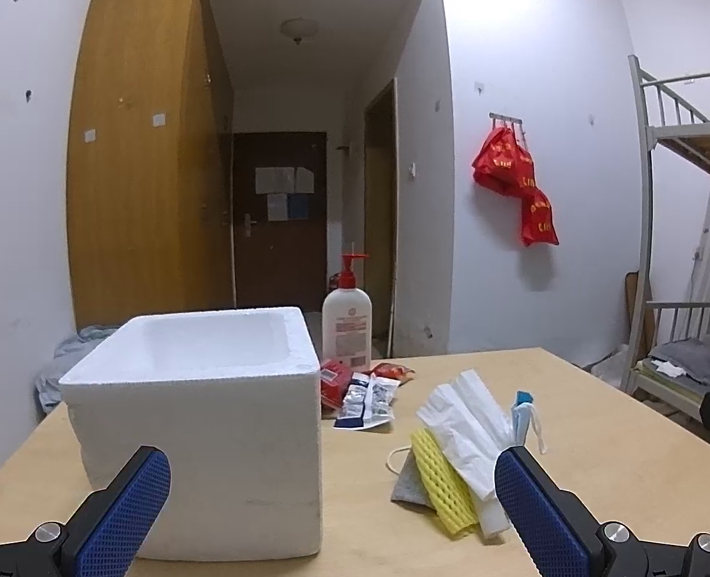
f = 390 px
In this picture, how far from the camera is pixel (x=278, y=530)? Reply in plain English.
In camera coordinates, pixel (x=278, y=530) has a depth of 235 mm.

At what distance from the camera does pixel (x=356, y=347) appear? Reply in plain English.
The depth at pixel (x=356, y=347) is 608 mm.

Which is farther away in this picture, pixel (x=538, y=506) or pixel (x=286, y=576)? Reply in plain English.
Of pixel (x=538, y=506) and pixel (x=286, y=576), the one farther from the camera is pixel (x=286, y=576).

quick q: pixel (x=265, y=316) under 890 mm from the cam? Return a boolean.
true

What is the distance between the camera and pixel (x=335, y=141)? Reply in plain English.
The camera sees pixel (x=335, y=141) at a depth of 4164 mm.

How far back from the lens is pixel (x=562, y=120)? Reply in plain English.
The z-distance from the camera to pixel (x=562, y=120) is 1836 mm.

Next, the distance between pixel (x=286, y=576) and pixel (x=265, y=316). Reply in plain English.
A string stretched from pixel (x=286, y=576) to pixel (x=265, y=316) would measure 238 mm.

